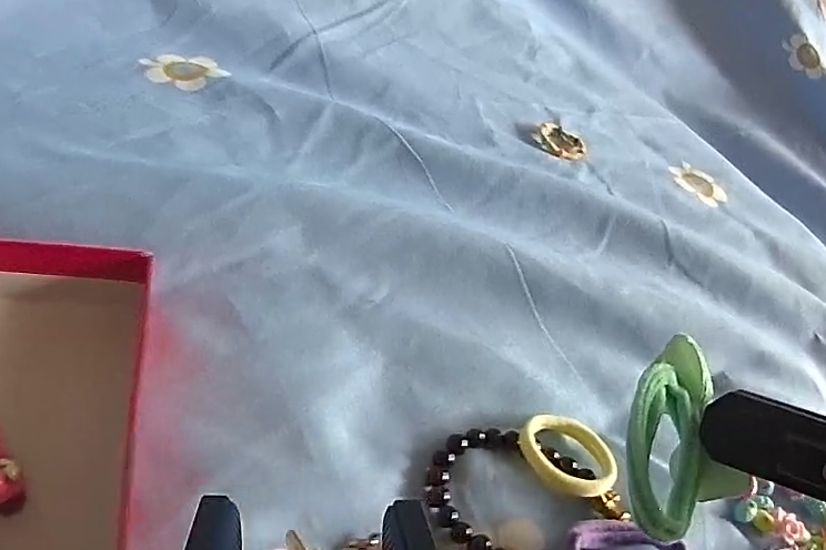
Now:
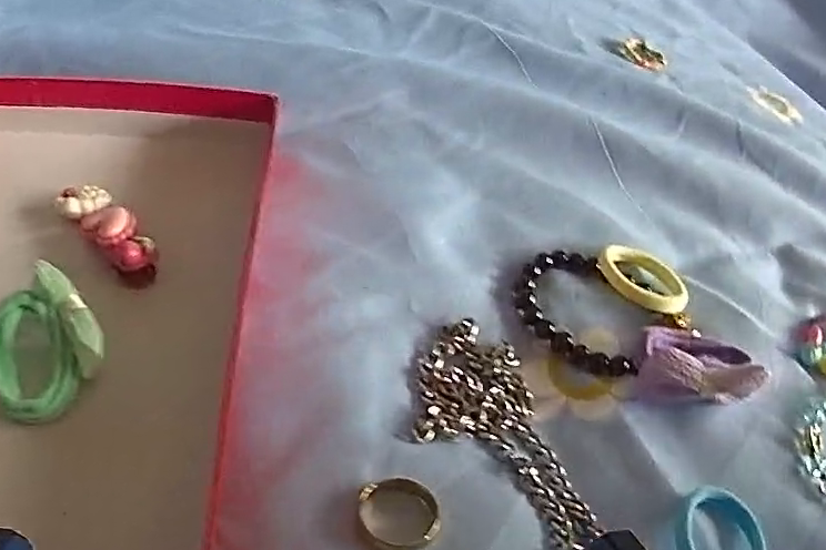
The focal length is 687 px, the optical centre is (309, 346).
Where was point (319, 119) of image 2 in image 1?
[199, 269]
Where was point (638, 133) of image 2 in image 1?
[561, 260]
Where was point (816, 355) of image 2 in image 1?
[751, 512]
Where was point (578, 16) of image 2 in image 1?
[488, 96]
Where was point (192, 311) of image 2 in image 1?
[68, 548]
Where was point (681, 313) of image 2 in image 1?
[609, 492]
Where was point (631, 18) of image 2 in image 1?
[544, 91]
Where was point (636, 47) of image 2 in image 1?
[552, 132]
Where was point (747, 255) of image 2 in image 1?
hidden
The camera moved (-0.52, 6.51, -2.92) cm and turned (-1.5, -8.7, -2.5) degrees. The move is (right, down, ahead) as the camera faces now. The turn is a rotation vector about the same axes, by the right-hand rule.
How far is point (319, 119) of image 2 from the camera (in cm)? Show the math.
Same point in image 1: (199, 269)
Lens distortion: too large to triangulate
Depth ≈ 30.2 cm
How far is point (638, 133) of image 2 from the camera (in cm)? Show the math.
Same point in image 1: (561, 260)
Lens distortion: too large to triangulate
Depth ≈ 30.0 cm
